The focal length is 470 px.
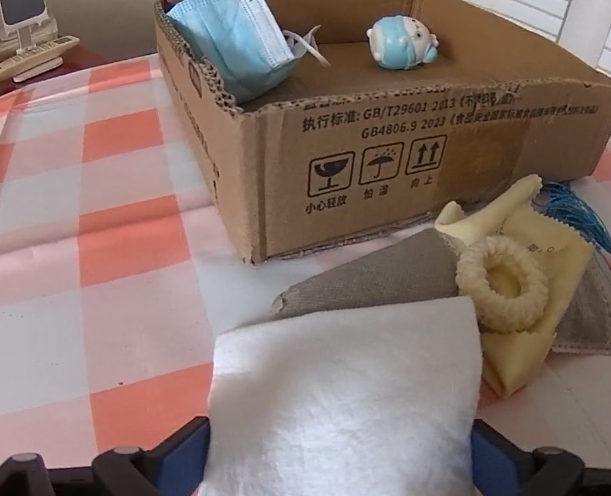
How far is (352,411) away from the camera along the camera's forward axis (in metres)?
0.13

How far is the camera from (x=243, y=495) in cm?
12.1

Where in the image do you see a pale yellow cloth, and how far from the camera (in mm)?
[528,326], 169 mm

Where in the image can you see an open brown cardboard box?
(440, 144)

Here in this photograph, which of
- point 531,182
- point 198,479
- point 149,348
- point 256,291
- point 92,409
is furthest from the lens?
point 531,182

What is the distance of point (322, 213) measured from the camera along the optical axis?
0.20 meters

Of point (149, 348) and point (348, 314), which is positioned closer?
point (348, 314)

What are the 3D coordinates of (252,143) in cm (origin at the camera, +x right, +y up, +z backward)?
(-1.9, 3.8, -16.5)

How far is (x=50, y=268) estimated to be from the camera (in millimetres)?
206

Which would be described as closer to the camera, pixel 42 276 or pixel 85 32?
pixel 42 276

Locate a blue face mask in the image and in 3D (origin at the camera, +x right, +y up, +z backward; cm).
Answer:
[235, 40], at (-4.4, 12.9, -26.8)

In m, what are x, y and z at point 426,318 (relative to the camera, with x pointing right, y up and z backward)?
(0.039, -0.023, -0.148)

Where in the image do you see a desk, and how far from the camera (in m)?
[30, 245], 0.217 m

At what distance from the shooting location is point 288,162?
0.583ft

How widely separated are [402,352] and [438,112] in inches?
4.21

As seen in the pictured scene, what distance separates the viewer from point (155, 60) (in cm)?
39.5

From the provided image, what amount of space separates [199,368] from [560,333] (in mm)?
151

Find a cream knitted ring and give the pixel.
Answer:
[501,282]

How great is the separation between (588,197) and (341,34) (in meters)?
0.26

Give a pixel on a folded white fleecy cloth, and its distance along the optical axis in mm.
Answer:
(346, 421), 132 mm

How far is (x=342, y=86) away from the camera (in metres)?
0.33

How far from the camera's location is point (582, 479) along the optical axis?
0.07m

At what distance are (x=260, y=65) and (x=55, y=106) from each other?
0.19m
